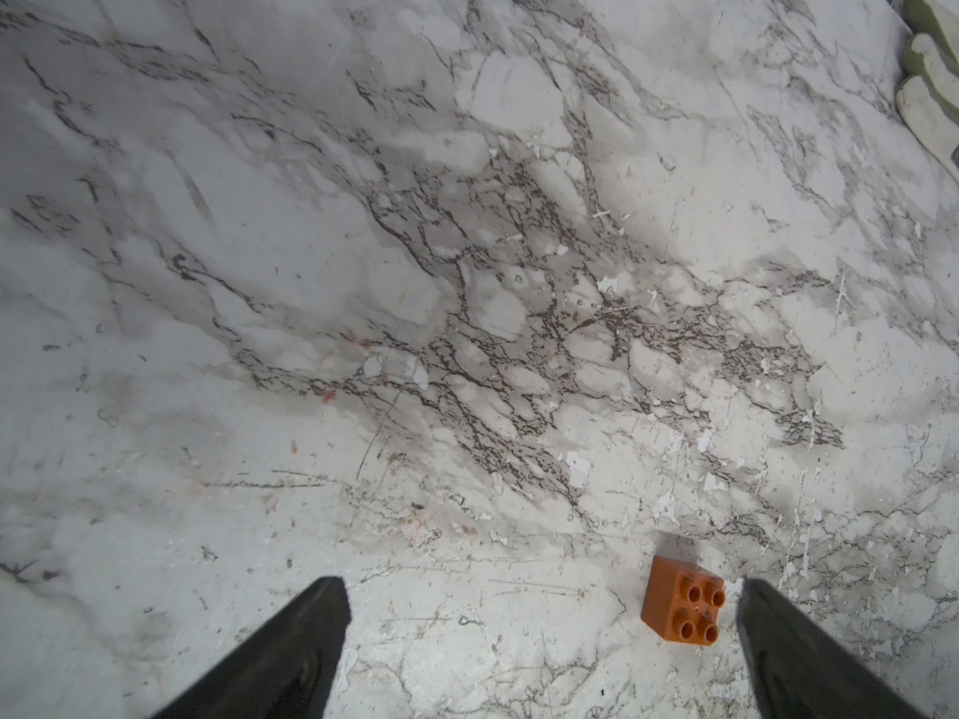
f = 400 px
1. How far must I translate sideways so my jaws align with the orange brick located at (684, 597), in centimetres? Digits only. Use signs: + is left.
-7.1
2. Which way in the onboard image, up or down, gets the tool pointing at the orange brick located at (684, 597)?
down
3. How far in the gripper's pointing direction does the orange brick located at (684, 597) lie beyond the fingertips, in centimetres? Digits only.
6.3
